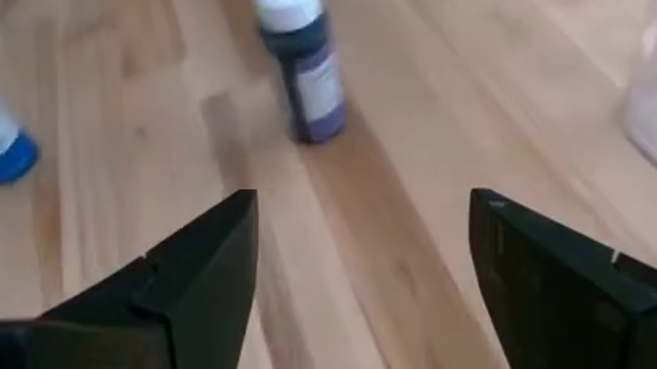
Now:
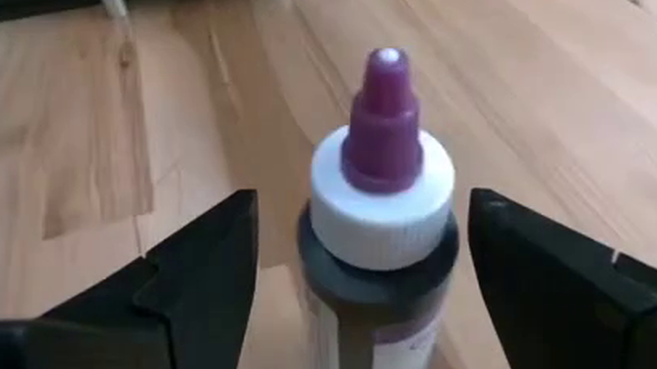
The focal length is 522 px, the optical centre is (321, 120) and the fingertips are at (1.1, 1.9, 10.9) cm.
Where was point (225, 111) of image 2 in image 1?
out of view
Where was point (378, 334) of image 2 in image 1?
[299, 65]
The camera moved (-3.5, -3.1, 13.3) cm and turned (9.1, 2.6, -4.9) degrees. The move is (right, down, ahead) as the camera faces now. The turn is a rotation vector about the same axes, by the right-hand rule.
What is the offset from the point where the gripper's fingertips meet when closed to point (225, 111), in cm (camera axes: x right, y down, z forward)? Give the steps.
Same point in image 1: out of view, so can't triangulate
Estimated depth ≈ 25.3 cm
Right of the camera = (x - centre x) · depth / focal length = (225 - 321) · 25.3 / 522 = -4.7 cm
Down from the camera = (y - centre y) · depth / focal length = (111 - 120) · 25.3 / 522 = -0.4 cm
Offset = (right, down, depth) - fingertips = (-4.7, -0.4, 25.3) - (1.1, 1.9, 10.9) = (-5.8, -2.3, 14.4) cm
If I closed now, would that point be between the fingertips? no
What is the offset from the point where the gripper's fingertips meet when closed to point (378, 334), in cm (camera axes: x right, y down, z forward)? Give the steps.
Same point in image 1: (299, 65)
Lens distortion: small
With the camera's turn undone = (299, 65) rotated by (-9.1, -2.6, 4.9) degrees = (277, 145)
Disparity in y = 145 - 334 = -189 px
Pixels from centre = 145 - 120 = 25 px
Depth = (focal length · move down - pixels from centre · move ahead) / disparity = (522 · (-3.1) - 25 · 13.3) / (-189) = (-1618.2 - 332.5) / (-189) = -1950.7 / (-189) = 10.3 cm
Right of the camera = (x - centre x) · depth / focal length = (378 - 321) · 10.3 / 522 = 1.1 cm
Down from the camera = (y - centre y) · depth / focal length = (334 - 120) · 10.3 / 522 = 4.2 cm
Offset = (right, down, depth) - fingertips = (1.1, 4.2, 10.3) - (1.1, 1.9, 10.9) = (0.0, 2.3, -0.6) cm
If I closed now, would that point be between the fingertips? no
